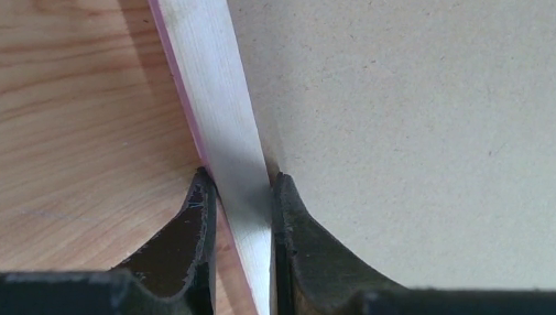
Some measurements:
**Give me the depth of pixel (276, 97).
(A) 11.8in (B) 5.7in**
(B)

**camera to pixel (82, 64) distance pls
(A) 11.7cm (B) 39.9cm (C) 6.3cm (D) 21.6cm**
(A)

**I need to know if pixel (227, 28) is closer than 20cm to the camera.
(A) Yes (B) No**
(A)

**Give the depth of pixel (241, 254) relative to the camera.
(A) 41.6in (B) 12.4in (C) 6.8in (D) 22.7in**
(C)

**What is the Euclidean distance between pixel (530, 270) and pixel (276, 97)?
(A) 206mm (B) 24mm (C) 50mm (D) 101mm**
(A)

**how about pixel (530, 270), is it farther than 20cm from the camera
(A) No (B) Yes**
(B)

